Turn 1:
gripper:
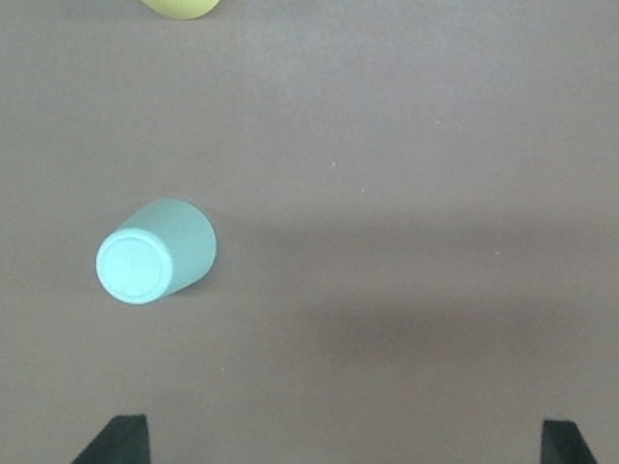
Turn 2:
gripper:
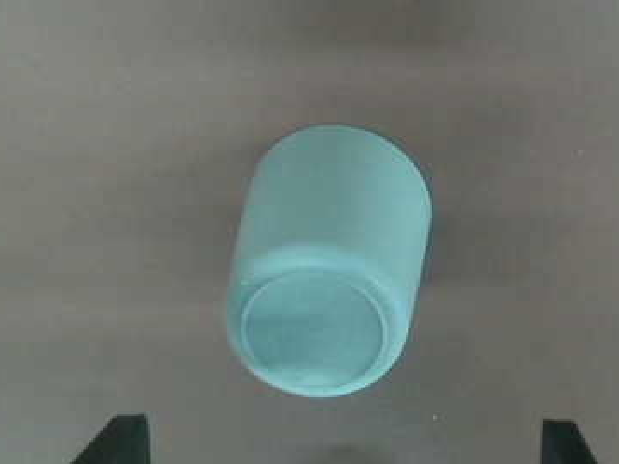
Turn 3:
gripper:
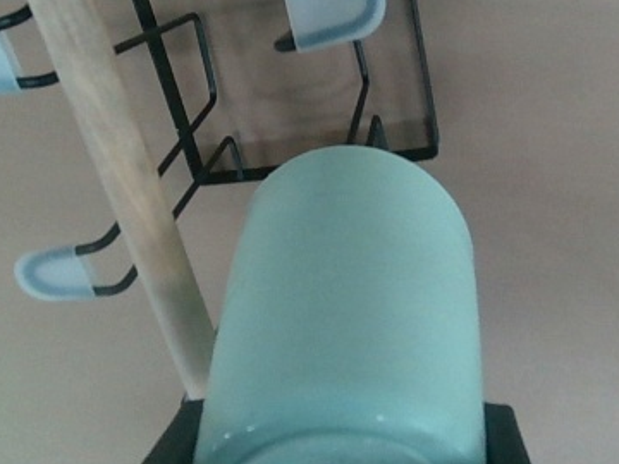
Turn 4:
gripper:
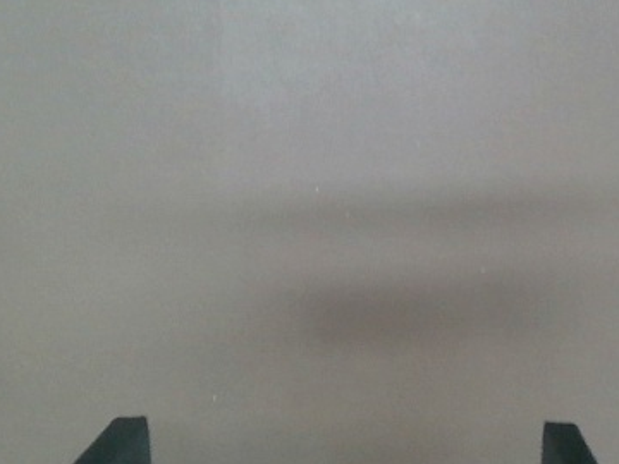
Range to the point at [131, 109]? Approx. 0.552 metres
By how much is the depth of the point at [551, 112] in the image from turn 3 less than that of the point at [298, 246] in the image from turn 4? 0.248 metres
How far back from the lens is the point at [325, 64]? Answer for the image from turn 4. Approx. 0.529 metres
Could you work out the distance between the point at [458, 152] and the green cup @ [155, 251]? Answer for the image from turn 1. Approx. 0.246 metres
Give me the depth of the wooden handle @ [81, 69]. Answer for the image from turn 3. Approx. 0.173 metres
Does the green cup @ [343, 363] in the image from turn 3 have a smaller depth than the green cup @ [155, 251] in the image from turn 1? Yes
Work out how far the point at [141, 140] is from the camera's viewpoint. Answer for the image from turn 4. Approx. 0.557 metres
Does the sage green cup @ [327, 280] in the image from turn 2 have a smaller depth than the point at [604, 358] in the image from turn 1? Yes
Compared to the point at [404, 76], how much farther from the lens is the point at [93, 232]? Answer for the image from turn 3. Approx. 0.087 metres
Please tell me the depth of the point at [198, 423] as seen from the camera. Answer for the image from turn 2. Approx. 0.341 metres
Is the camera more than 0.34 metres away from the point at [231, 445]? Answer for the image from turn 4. Yes
